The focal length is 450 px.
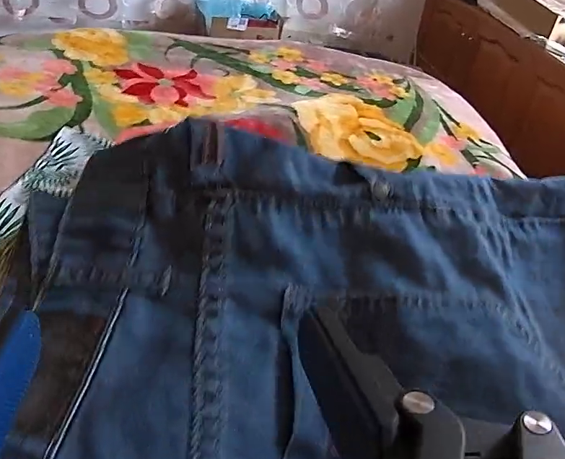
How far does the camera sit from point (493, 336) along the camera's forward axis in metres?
0.23

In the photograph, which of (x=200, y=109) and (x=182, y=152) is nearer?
(x=182, y=152)

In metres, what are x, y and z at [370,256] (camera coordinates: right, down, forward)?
(0.048, 0.015, 0.236)

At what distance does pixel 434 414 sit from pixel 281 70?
43.71 inches

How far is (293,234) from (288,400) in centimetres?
8.4

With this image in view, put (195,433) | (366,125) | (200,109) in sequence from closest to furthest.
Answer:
(195,433) < (200,109) < (366,125)

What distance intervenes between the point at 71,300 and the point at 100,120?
24.74 inches

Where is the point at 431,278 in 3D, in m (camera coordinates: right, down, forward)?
(0.084, 0.028, 0.239)

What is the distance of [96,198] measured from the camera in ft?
0.71

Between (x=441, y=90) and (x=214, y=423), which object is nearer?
(x=214, y=423)

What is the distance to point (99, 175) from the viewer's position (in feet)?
0.73

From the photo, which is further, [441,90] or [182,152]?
[441,90]

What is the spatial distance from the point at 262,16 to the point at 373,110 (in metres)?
0.91

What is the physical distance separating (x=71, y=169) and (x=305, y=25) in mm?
1567

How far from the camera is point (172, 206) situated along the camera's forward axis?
0.22 metres

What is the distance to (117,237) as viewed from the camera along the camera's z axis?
0.21m

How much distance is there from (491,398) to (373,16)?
2.03 m

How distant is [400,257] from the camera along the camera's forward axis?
24.0 cm

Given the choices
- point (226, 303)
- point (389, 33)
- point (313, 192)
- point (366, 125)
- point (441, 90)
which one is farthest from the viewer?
point (389, 33)

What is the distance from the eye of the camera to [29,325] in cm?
9.7

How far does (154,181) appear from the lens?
0.22m

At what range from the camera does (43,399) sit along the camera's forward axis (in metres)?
0.15

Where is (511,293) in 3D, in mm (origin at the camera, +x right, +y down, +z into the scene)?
(146, 40, 251)
